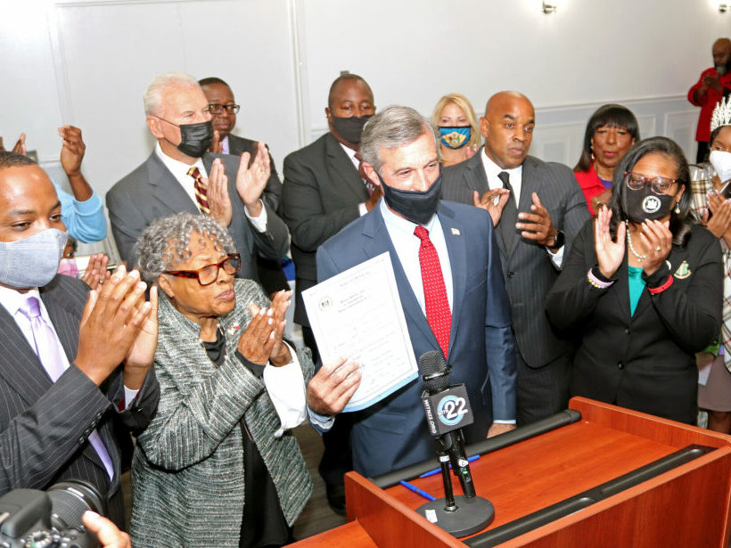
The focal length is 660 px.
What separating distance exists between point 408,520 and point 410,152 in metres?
1.15

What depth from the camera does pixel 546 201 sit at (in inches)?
118

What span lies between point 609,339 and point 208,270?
1.53 meters

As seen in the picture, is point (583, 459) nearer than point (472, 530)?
No

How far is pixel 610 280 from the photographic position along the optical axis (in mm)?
2401

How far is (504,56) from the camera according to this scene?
664cm

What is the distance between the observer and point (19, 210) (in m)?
1.53

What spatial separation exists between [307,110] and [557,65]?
118 inches

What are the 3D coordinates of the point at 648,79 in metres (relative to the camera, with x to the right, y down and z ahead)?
(3.33, -2.29, 7.82)

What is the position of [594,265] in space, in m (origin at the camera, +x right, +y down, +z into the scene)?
(0.85, -0.03, 2.47)

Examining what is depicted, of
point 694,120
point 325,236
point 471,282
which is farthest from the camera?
point 694,120

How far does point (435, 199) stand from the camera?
2134mm

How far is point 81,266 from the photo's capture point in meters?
2.83

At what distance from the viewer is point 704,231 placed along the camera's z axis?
2.51m

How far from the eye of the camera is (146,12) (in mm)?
5026

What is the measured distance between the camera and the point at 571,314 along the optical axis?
2.49 meters

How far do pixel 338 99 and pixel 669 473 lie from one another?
2763 mm

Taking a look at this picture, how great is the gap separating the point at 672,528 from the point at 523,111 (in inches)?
80.7

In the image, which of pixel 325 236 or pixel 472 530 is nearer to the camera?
pixel 472 530

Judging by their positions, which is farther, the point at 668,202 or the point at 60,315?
the point at 668,202

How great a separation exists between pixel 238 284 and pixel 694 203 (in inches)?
92.7

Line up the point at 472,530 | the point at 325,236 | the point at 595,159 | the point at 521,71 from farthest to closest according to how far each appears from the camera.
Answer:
the point at 521,71 → the point at 595,159 → the point at 325,236 → the point at 472,530

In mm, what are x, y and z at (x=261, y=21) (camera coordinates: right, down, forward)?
(-849, -2061, 5415)
